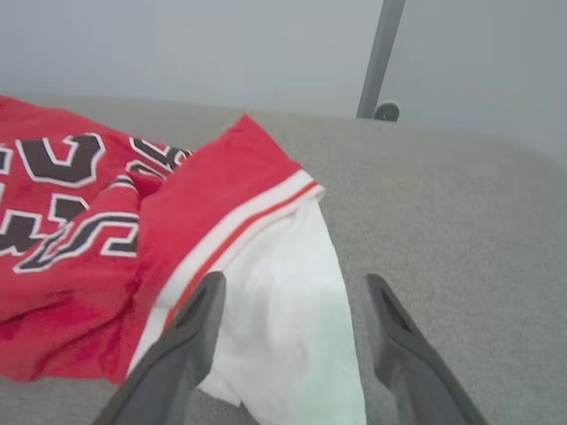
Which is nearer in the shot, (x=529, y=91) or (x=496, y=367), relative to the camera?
(x=496, y=367)

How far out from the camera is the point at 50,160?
0.205 meters

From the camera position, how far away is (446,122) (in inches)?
26.20

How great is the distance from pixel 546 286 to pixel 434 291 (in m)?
0.093

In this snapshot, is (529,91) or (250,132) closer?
(250,132)

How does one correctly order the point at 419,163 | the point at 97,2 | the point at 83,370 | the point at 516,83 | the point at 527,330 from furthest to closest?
the point at 516,83, the point at 97,2, the point at 419,163, the point at 527,330, the point at 83,370

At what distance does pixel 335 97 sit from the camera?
0.564 meters

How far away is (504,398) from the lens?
0.606ft

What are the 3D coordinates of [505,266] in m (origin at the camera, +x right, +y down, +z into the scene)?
(0.168, 0.041, 0.253)

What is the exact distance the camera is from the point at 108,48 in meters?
0.522

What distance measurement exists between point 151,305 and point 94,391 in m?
0.062

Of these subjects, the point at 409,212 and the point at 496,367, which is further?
the point at 409,212

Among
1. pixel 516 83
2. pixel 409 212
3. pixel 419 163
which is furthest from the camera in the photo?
pixel 516 83

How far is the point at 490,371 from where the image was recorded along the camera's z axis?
194 millimetres

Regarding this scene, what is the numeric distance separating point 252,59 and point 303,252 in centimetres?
45.3

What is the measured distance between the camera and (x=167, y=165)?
0.719 ft

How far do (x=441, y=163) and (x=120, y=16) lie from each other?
476mm

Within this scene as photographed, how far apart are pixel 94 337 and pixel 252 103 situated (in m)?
0.481

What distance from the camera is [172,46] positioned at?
51.7 centimetres

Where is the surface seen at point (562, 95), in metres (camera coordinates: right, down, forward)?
(0.503, -0.211, 0.600)

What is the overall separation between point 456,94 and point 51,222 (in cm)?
65.2

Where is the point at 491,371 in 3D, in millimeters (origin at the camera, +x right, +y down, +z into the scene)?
(123, 94, 195)

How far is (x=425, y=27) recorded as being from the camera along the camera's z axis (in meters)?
0.533
